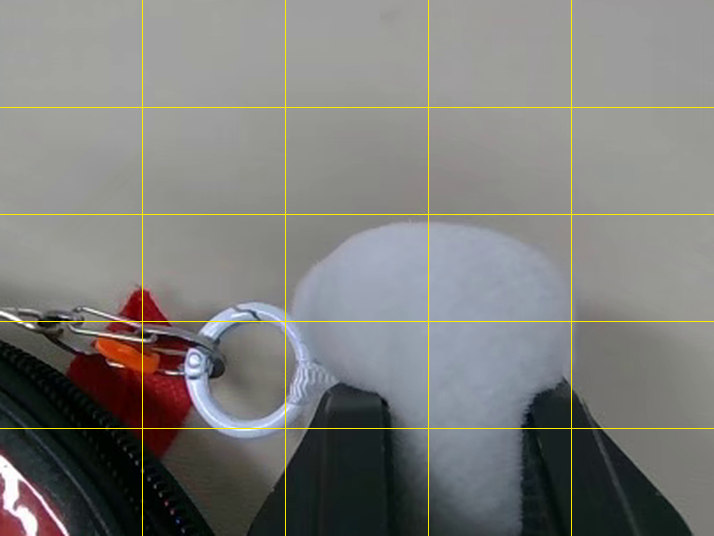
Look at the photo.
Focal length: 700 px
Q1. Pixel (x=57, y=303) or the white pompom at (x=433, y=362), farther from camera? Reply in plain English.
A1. Looking at pixel (x=57, y=303) and the white pompom at (x=433, y=362), the one further back is pixel (x=57, y=303).

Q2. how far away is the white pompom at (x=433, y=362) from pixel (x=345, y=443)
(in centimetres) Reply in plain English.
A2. The straight-line distance between pixel (x=345, y=443) and the white pompom at (x=433, y=362) is 1.4 cm.

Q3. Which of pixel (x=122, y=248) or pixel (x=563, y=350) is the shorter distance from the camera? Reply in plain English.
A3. For pixel (x=122, y=248) versus pixel (x=563, y=350), closer to the camera is pixel (x=563, y=350).

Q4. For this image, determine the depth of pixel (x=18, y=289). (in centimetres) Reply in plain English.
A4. Pixel (x=18, y=289) lies at roughly 14.5 cm from the camera.

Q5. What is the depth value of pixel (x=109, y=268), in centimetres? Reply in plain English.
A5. The z-distance from the camera to pixel (x=109, y=268) is 14.4 cm.

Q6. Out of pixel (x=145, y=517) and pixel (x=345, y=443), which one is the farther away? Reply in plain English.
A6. Depth comparison of pixel (x=145, y=517) and pixel (x=345, y=443): the farther is pixel (x=145, y=517).

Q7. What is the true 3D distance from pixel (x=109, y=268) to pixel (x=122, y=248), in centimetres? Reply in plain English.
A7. Measured point to point, pixel (x=109, y=268) and pixel (x=122, y=248) are 0.5 cm apart.

